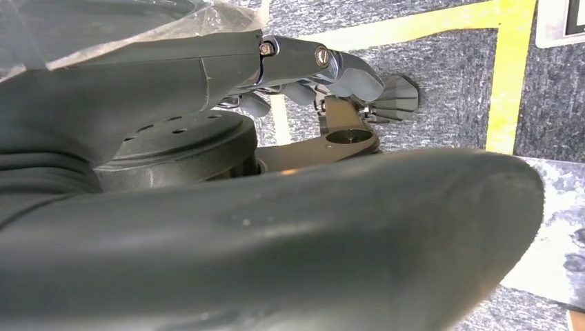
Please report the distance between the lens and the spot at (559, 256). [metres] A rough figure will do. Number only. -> 0.56
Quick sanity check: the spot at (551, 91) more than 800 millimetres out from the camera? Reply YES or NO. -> NO.
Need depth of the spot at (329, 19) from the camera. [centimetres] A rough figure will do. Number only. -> 62
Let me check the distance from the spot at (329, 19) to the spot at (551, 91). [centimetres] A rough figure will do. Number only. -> 42
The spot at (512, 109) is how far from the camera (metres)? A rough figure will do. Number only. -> 0.52
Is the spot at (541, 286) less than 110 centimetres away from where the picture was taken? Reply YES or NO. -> YES.
